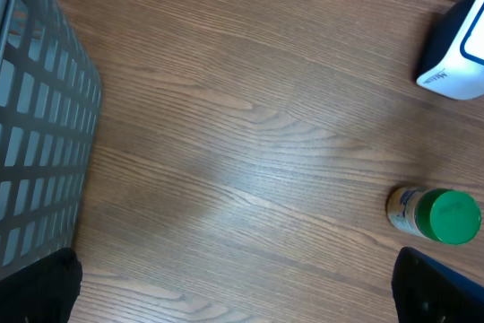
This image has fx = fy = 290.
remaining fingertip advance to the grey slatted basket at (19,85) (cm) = 10
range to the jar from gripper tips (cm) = 35
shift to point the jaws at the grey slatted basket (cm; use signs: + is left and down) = (+12, -4)
